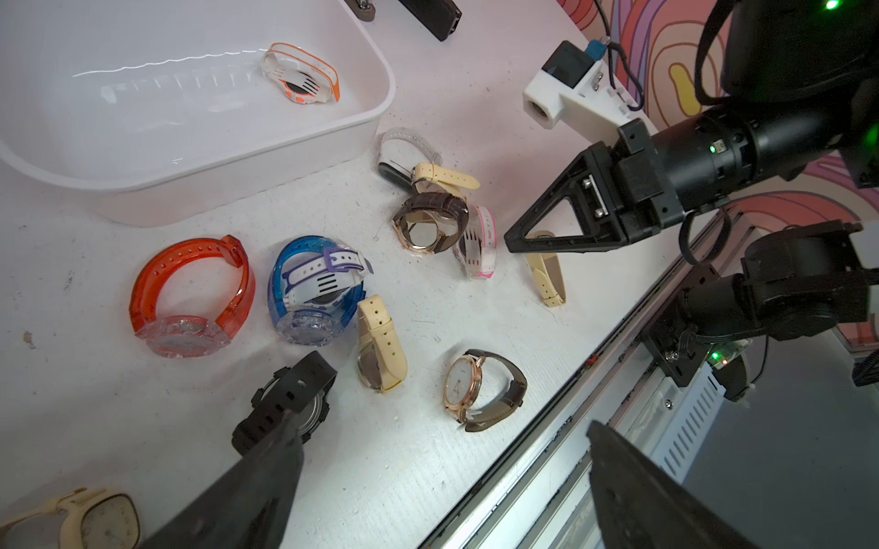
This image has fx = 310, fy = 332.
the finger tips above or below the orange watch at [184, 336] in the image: below
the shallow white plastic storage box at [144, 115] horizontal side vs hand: left
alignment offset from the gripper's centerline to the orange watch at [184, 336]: 0.148 meters left; 0.024 meters down
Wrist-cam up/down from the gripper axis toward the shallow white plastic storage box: up
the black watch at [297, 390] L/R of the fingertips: left
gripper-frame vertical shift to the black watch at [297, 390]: 0.039 meters down
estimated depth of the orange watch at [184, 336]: 0.177 meters
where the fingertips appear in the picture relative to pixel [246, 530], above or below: above
